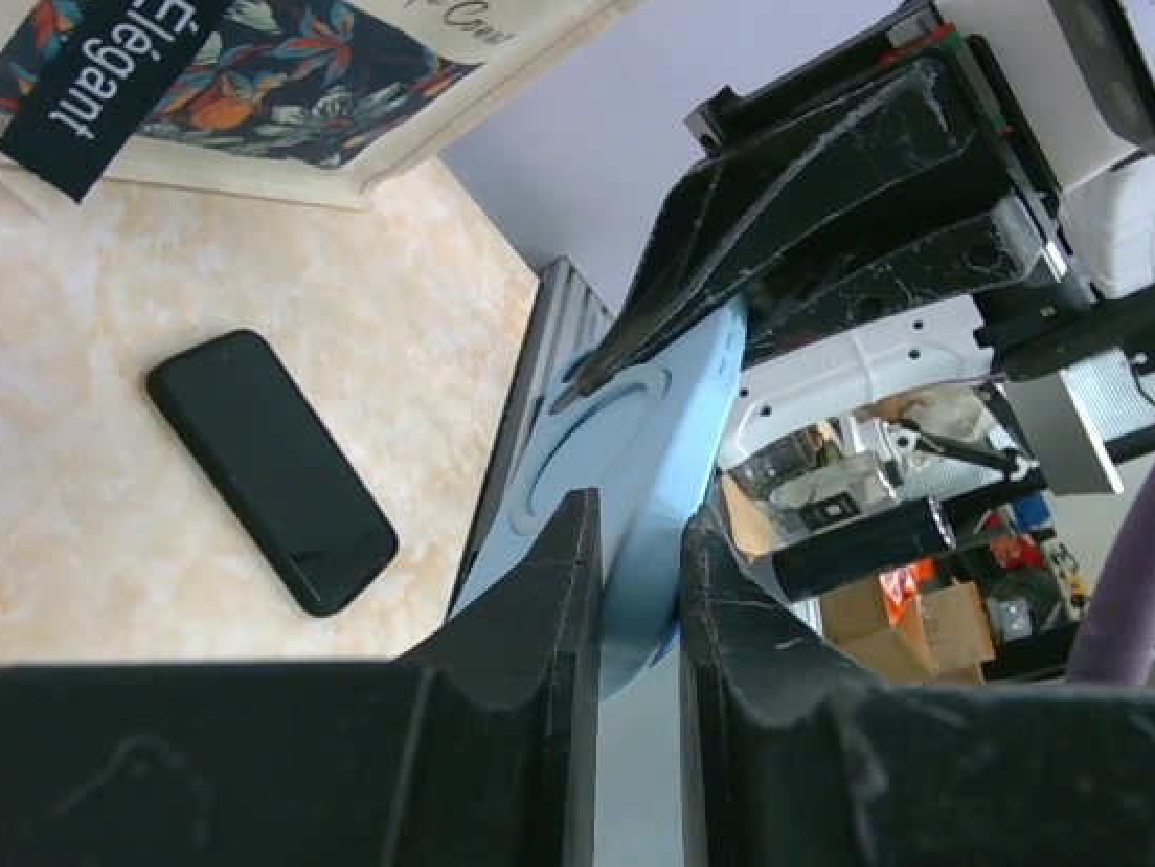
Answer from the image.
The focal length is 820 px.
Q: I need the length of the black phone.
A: 15 cm.
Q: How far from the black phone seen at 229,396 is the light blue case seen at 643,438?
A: 31 cm.
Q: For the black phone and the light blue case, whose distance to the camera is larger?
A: The black phone.
